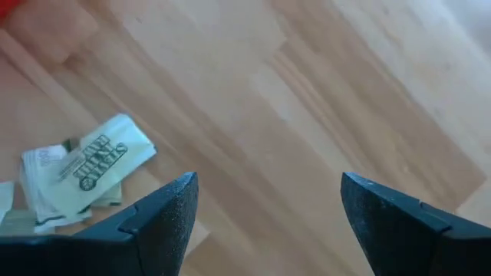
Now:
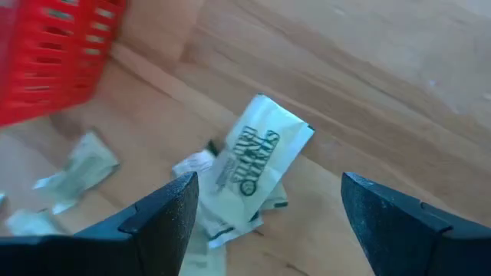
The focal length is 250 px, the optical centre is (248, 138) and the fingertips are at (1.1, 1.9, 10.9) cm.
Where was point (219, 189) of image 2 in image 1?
[59, 180]
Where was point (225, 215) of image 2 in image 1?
[59, 203]
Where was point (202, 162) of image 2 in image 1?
[53, 155]
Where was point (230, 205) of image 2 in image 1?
[66, 196]
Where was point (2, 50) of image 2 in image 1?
out of view
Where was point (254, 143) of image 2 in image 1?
[105, 149]
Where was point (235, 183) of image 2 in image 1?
[77, 178]
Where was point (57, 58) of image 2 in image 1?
out of view
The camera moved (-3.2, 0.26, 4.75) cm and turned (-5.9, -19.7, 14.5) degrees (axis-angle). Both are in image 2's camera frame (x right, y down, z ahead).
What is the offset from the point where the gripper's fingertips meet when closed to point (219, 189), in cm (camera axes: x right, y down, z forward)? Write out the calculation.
In image 1: (59, 180)
Lens distortion: small
Without the rotation = (59, 180) rotated by (5.9, 19.7, -14.5) degrees = (181, 178)
Parallax in x = 181 - 219 = -38 px
Pixels from centre = 181 - 248 = -67 px
Depth = (focal length · move right - pixels from centre · move ahead) / parallax = (250 · (-3.2) - (-67) · 4.75) / (-38) = (-800 - (-318.25)) / (-38) = -481.75 / (-38) = 12.7 cm
Right of the camera = (x - centre x) · depth / focal length = (219 - 248) · 12.7 / 250 = -1.5 cm
Down from the camera = (y - centre y) · depth / focal length = (189 - 138) · 12.7 / 250 = 2.6 cm
From the fingertips = (right, down, depth) - fingertips = (-1.5, 2.6, 12.7) - (1.1, 1.9, 10.9) = (-2.6, 0.7, 1.8) cm
Between the fingers? maybe
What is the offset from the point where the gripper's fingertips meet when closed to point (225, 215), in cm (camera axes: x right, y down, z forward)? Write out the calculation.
In image 1: (59, 203)
Lens distortion: small
Without the rotation = (59, 203) rotated by (5.9, 19.7, -14.5) degrees = (186, 196)
Parallax in x = 186 - 225 = -39 px
Pixels from centre = 186 - 248 = -62 px
Depth = (focal length · move right - pixels from centre · move ahead) / parallax = (250 · (-3.2) - (-62) · 4.75) / (-39) = (-800 - (-294.5)) / (-39) = -505.5 / (-39) = 13.0 cm
Right of the camera = (x - centre x) · depth / focal length = (225 - 248) · 13.0 / 250 = -1.2 cm
Down from the camera = (y - centre y) · depth / focal length = (215 - 138) · 13.0 / 250 = 4.0 cm
From the fingertips = (right, down, depth) - fingertips = (-1.2, 4.0, 13.0) - (1.1, 1.9, 10.9) = (-2.3, 2.1, 2.1) cm
Between the fingers? no
